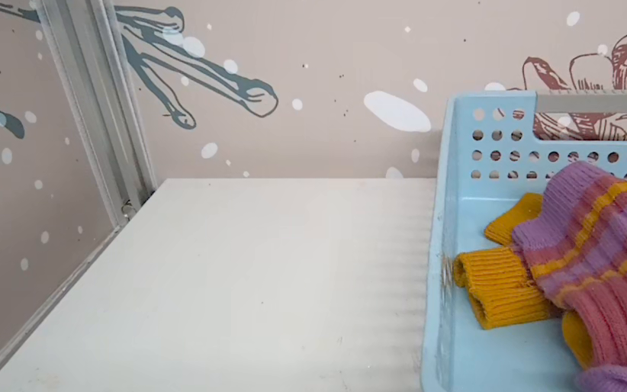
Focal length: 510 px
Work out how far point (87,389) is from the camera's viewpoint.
roughly 293 mm

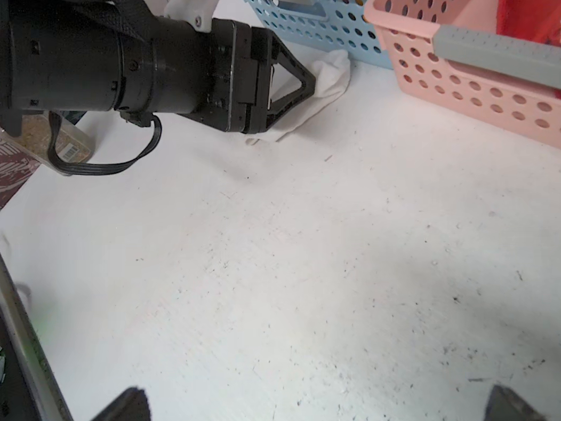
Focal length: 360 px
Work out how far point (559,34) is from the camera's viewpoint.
roughly 211 mm

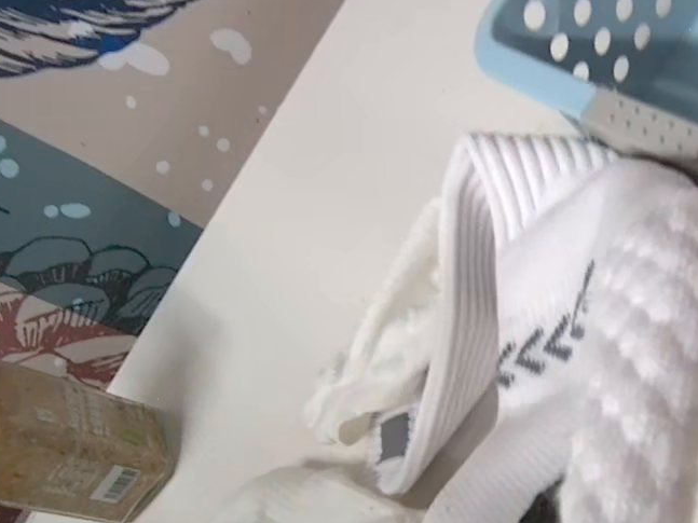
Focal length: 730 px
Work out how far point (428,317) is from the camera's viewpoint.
roughly 283 mm

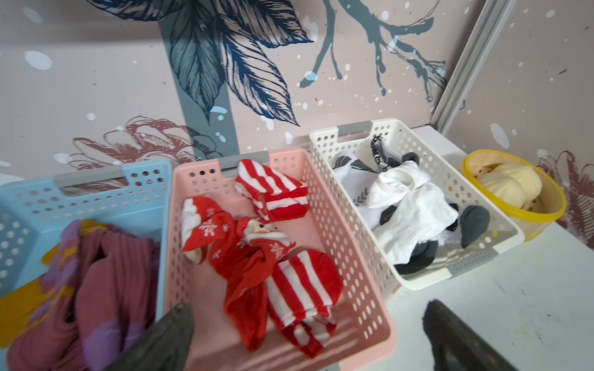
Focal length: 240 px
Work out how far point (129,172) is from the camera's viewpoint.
roughly 358 mm

